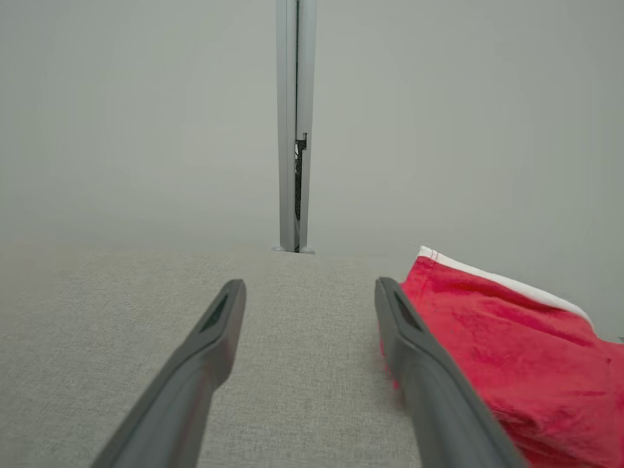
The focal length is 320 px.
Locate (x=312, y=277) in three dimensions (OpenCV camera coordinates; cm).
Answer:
(0.1, 5.2, 37.9)

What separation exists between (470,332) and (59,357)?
0.336 m

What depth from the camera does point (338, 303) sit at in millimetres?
329

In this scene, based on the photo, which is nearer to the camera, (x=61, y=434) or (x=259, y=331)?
(x=61, y=434)

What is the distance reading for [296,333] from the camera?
0.936ft

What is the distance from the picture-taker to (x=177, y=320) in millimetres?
301

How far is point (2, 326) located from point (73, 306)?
0.064 metres

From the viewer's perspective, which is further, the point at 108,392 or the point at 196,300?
the point at 196,300

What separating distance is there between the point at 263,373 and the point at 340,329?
0.082m

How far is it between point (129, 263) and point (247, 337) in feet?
0.794

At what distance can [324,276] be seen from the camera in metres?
0.379

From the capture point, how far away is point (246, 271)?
1.284 feet

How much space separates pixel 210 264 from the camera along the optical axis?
1.342 feet

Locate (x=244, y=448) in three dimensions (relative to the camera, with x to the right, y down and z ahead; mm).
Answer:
(-42, 133, 195)

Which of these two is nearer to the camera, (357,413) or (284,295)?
(357,413)

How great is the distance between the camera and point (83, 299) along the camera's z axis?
0.341m

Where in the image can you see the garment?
(526, 351)

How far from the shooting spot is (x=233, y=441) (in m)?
0.199
